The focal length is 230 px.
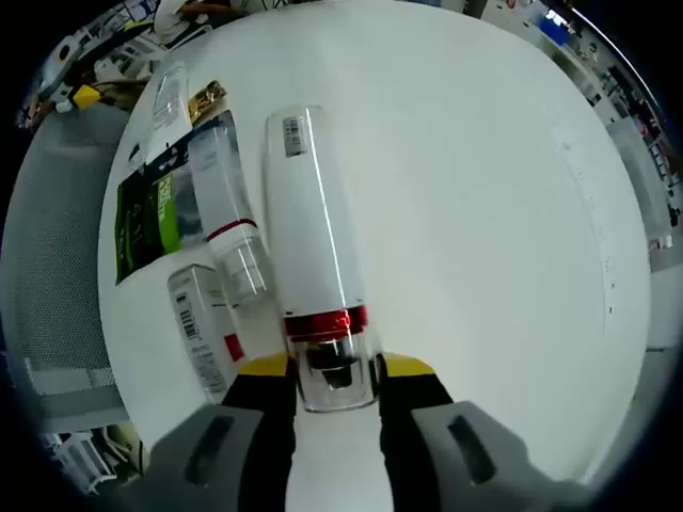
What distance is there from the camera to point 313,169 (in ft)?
0.34

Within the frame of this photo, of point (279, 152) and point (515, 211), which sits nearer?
point (279, 152)

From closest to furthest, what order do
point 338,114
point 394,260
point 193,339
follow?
point 193,339, point 394,260, point 338,114

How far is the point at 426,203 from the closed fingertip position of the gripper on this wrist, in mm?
101

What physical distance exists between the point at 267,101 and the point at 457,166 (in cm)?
16.7

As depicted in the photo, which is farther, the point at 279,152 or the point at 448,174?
the point at 448,174

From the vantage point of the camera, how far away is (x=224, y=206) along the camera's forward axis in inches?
4.24

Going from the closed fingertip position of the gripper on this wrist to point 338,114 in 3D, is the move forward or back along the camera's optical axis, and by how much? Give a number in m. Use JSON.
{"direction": "forward", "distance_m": 0.024}

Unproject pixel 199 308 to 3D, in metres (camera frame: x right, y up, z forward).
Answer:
(-0.074, -0.028, 0.100)

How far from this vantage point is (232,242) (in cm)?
10.5

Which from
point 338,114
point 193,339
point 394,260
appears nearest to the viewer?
point 193,339

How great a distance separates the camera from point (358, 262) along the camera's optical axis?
5.15 inches

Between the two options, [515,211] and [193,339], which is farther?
[515,211]

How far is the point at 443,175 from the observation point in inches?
5.53

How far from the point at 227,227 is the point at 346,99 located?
5.54 inches

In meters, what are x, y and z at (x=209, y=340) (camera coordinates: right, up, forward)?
(-0.067, -0.044, 0.097)

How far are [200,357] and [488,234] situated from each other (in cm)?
19.6

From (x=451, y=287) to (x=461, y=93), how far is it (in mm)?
196

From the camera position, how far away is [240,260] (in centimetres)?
10.5

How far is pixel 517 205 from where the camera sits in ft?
0.45

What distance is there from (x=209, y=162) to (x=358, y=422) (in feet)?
0.61

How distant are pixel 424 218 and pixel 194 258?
156 millimetres

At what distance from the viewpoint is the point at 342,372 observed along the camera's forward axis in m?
0.10

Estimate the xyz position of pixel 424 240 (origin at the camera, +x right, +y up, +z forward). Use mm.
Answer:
(52, 9, 132)

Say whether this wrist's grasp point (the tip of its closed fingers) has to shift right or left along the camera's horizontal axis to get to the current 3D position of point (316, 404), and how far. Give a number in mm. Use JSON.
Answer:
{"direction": "left", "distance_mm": 23}

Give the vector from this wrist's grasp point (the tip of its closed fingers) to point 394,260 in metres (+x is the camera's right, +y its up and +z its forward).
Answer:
(0.021, 0.052, 0.003)

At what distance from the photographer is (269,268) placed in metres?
0.11
